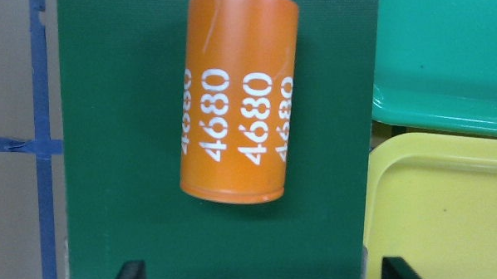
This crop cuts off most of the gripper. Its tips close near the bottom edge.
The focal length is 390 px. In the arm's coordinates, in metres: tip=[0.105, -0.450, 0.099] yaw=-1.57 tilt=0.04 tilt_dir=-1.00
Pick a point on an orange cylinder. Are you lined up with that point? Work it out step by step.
Orange cylinder: at (243, 32)
Going straight down, the gripper lands at: (254, 237)
Gap right in the picture ≈ -0.006 m
Gap up in the picture ≈ 0.094 m
Picture right, in the arm's axes = (cos(yaw), sin(yaw)) = (cos(-1.57), sin(-1.57)) = (0.001, -1.000)
Picture up, in the arm's axes = (-sin(yaw), cos(yaw)) = (1.000, 0.001)
Move = gap right × picture right + gap up × picture up = -0.006 × (0.001, -1.000) + 0.094 × (1.000, 0.001) = (0.094, 0.006) m
Target = tip + move = (0.105, -0.450) + (0.094, 0.006) = (0.199, -0.444) m
Distance to move = √(0.094² + 0.006²) = 0.094 m
Lined up (within 0.02 m)? 0.094 ≥ 0.02, so no
